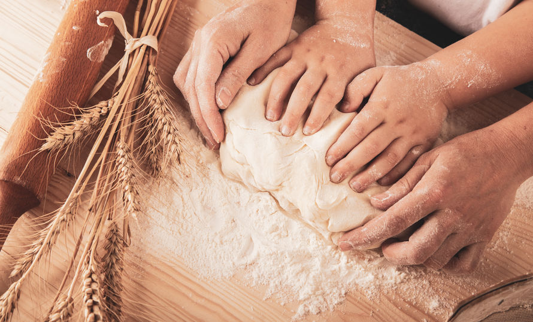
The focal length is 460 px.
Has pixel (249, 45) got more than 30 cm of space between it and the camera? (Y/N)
Y
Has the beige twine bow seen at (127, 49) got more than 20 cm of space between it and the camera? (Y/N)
Y
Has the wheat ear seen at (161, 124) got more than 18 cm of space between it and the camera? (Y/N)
Y
